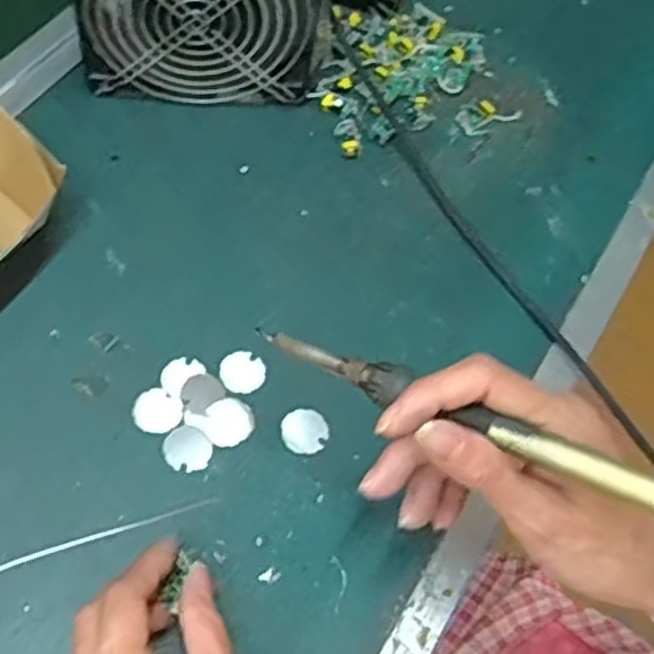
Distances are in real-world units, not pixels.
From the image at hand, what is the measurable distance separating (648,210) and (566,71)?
0.12 m

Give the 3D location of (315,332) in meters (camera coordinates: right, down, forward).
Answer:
(-0.008, 0.003, 0.464)

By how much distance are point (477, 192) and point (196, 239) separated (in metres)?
0.19

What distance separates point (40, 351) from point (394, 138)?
269mm

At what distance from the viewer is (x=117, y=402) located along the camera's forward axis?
1.361ft

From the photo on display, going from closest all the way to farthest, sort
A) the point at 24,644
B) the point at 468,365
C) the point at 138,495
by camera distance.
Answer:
the point at 468,365
the point at 24,644
the point at 138,495

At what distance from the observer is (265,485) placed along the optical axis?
0.41 meters

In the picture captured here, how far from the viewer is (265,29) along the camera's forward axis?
46.6 cm

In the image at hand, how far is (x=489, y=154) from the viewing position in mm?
535

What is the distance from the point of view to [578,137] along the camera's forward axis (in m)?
0.56

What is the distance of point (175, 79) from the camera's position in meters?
0.50

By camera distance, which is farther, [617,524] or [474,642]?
[474,642]

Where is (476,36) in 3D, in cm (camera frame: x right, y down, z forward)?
(10.8, -21.4, 57.2)

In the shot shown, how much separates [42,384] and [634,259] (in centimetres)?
36.5

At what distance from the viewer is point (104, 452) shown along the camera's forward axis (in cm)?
40.2

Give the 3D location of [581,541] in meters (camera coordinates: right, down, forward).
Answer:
(0.095, 0.081, 0.320)

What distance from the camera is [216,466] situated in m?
0.41

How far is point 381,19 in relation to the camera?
1.854ft

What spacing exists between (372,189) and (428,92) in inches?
3.70

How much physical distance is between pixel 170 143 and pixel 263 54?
0.276 feet

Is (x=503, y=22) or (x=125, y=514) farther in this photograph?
(x=503, y=22)

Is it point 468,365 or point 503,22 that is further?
point 503,22

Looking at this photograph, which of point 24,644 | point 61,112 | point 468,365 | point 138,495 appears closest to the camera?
point 468,365
